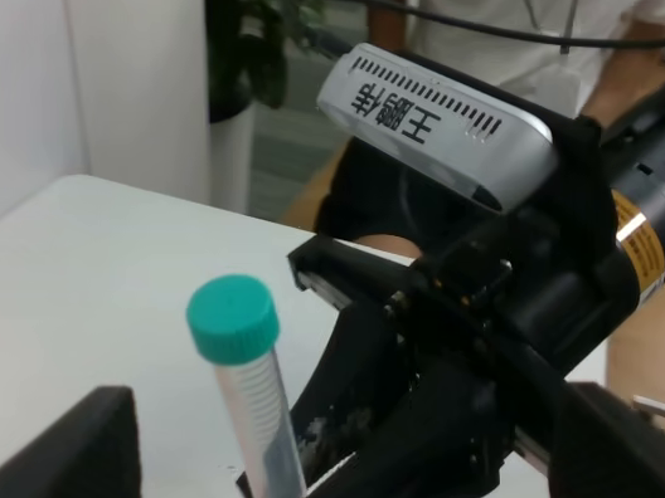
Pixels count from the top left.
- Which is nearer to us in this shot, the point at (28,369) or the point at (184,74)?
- the point at (28,369)
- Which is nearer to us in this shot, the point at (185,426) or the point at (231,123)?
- the point at (185,426)
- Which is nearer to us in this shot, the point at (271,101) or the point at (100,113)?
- the point at (100,113)
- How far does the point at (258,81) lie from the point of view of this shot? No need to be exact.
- 1.49 meters
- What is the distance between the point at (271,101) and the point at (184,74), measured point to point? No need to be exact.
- 0.60 meters
